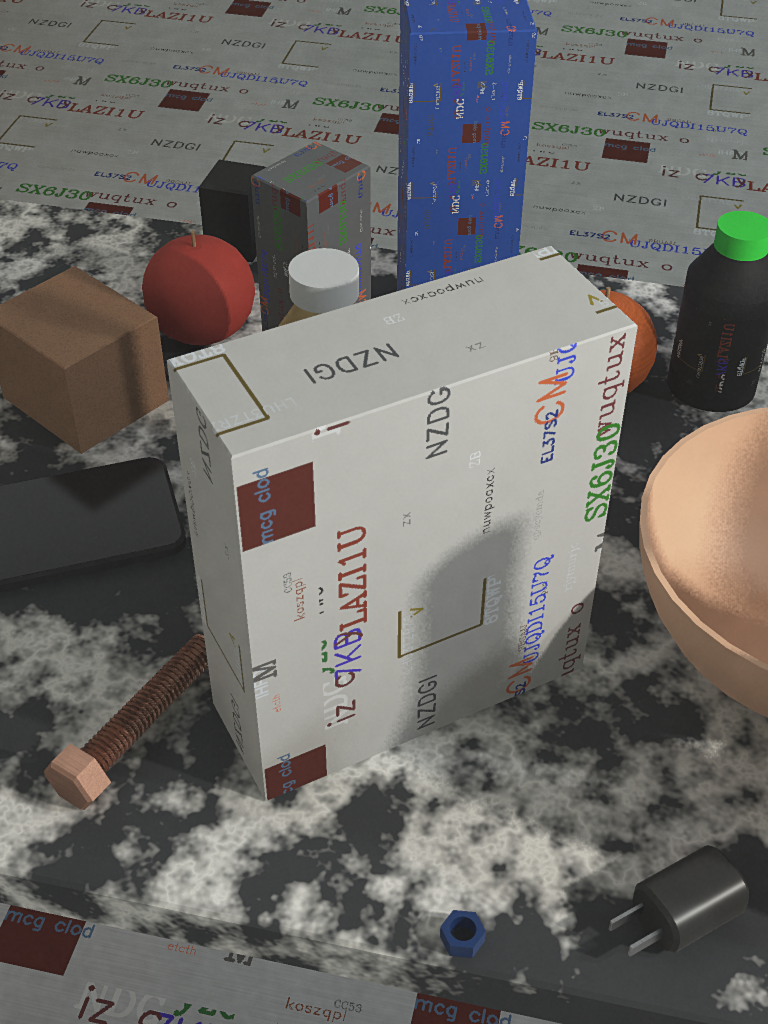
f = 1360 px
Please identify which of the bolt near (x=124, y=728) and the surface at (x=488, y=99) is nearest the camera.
The bolt near (x=124, y=728) is in front.
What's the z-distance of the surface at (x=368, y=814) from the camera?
About 60.2 cm.
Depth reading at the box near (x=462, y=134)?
74.2 cm or so.
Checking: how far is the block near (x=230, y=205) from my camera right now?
Depth: 88.4 cm.
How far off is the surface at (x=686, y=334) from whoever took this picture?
Around 78.1 cm.
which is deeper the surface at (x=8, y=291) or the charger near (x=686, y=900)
The surface at (x=8, y=291), I'd say.
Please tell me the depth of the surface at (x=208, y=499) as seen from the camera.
Somewhere near 51.5 cm.
